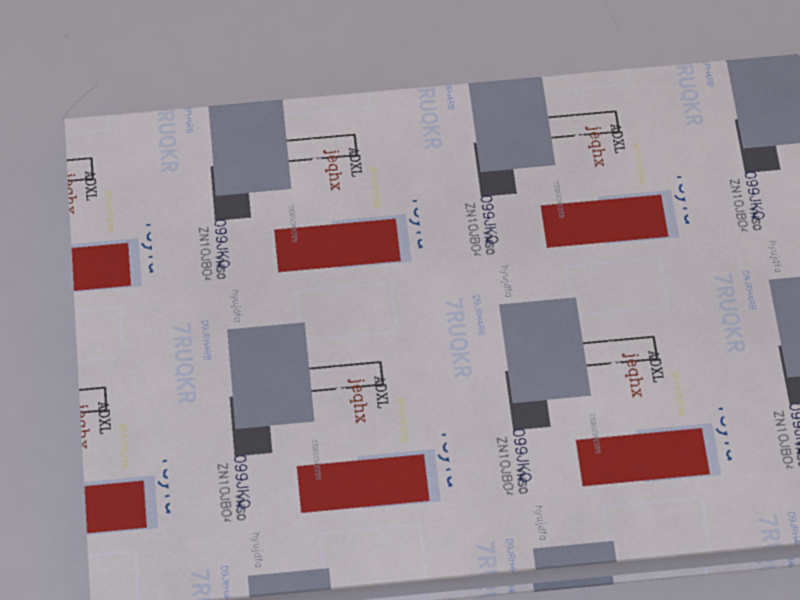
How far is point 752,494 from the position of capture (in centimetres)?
60.8

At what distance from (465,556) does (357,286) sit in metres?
0.067

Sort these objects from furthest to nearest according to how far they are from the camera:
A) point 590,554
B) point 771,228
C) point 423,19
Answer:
point 423,19 > point 771,228 > point 590,554

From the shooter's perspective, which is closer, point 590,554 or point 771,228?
point 590,554

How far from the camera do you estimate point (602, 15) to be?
2.243 feet

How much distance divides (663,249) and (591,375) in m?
0.035

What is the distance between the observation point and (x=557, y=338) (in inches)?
24.69

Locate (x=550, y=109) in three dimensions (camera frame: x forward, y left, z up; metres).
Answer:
(0.657, -0.033, 0.042)

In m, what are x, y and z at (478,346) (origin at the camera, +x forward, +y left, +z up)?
(0.626, -0.016, -0.010)

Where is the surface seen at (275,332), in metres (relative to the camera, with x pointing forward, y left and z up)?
(0.628, 0.026, -0.007)

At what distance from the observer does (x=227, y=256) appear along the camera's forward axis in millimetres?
638

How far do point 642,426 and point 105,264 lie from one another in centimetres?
11.9

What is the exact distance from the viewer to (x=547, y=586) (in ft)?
1.998

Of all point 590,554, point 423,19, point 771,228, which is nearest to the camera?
point 590,554

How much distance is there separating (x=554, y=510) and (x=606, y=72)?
10.9 centimetres

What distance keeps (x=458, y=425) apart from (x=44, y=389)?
0.089 meters

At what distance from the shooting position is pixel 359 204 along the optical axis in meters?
0.645

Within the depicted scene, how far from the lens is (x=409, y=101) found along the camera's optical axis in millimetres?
658

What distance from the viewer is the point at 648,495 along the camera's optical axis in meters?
0.608

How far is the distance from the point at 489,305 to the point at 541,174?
35mm

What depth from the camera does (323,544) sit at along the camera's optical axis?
603mm

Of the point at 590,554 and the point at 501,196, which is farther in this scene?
the point at 501,196
